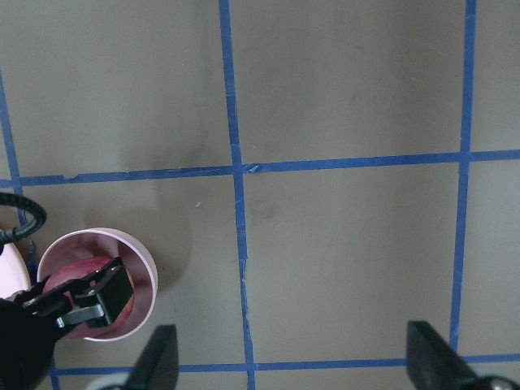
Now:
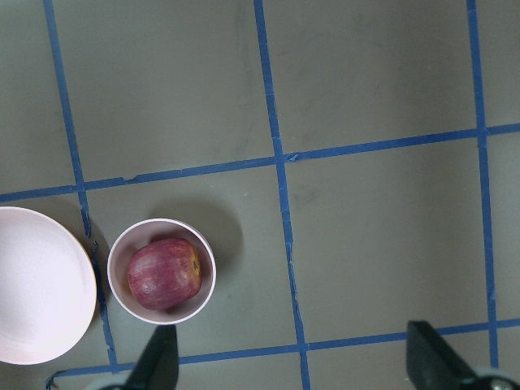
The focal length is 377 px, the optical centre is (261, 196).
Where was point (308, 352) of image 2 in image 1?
[256, 372]
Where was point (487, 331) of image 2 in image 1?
hidden
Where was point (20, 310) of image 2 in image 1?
out of view
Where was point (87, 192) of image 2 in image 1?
[23, 188]
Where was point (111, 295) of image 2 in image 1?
hidden
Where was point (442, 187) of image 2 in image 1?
[414, 213]
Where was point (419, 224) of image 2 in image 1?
[385, 251]
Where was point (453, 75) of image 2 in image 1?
[440, 90]
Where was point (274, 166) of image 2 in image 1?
[231, 176]
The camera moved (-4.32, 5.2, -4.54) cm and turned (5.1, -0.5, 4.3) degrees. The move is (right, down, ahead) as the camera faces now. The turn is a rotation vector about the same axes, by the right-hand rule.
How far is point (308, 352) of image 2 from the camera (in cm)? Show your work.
In image 1: (256, 372)
Lens distortion: small
Without the rotation = (256, 372) rotated by (-5.1, 0.5, -4.3) degrees = (274, 414)
Shift in y = 414 - 352 = 62 px
Pixels from centre = 414 - 196 = 218 px
Depth = (focal length * move down - pixels from centre * move ahead) / shift = (377 * 5.2 - 218 * (-4.54)) / 62 = (1960.4 - (-989.72)) / 62 = 2950.12 / 62 = 47.6 cm
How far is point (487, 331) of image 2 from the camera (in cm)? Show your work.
In image 1: hidden, so can't triangulate
Depth ≈ 45.8 cm
